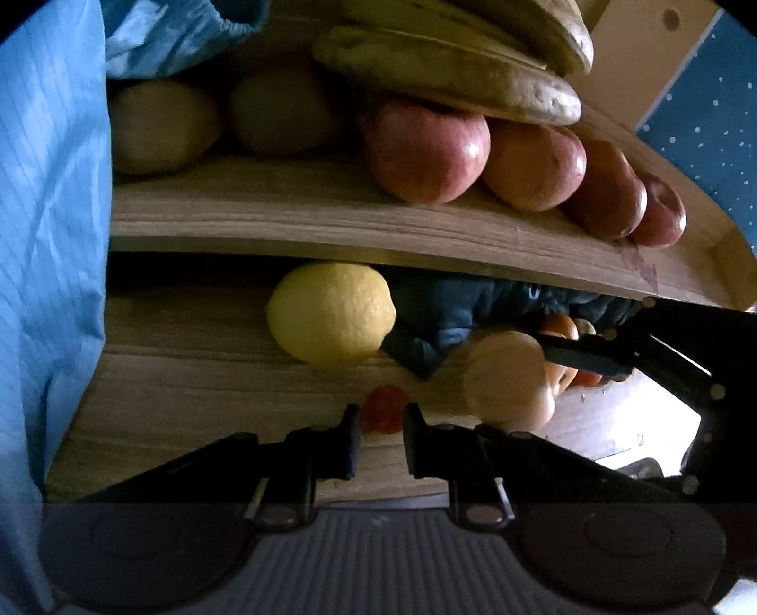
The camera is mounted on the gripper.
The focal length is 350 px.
range to the yellow lemon: 15.5 centimeters
gripper opening for the yellow lemon: 6.4 centimeters
